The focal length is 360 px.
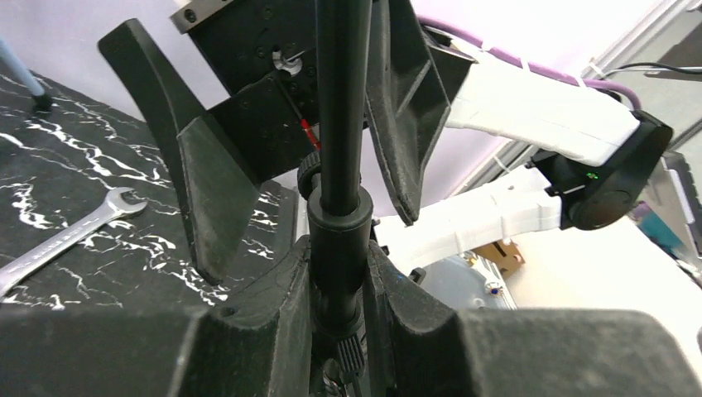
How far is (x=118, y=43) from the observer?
0.505ft

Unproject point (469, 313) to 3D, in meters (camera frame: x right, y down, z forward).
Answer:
(0.013, 0.011, 0.036)

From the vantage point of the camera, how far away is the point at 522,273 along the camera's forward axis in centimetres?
240.7

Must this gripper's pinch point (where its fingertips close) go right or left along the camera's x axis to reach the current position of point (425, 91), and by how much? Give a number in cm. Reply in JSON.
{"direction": "right", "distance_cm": 4.0}

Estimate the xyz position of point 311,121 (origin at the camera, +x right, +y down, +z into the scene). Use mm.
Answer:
(-17, -43, 190)

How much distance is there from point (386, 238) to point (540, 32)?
44.2cm

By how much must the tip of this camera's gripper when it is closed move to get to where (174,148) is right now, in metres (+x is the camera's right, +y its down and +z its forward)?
(-0.070, -0.040, 0.002)

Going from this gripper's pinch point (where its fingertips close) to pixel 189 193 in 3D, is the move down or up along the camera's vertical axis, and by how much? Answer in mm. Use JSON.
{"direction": "up", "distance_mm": 21}

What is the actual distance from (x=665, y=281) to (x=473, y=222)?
2.102m

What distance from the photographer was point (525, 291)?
7.605 ft

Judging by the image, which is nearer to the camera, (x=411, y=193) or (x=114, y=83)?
(x=411, y=193)

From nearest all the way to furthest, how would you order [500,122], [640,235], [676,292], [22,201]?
1. [500,122]
2. [22,201]
3. [676,292]
4. [640,235]

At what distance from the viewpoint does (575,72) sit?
1.982 ft

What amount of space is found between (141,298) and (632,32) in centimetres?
78.2

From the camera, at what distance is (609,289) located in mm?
1947

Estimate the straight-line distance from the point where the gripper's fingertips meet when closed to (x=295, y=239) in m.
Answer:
0.437

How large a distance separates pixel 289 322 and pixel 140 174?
486 mm

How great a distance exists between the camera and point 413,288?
3.60 inches

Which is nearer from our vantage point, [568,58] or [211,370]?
[211,370]

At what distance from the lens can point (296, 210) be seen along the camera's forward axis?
634 mm

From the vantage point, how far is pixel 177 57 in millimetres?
537

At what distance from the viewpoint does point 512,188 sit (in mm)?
386

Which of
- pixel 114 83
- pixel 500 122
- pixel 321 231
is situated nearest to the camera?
pixel 321 231

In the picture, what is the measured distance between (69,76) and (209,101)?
201 millimetres

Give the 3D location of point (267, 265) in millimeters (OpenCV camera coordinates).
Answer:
(-107, 89, 502)
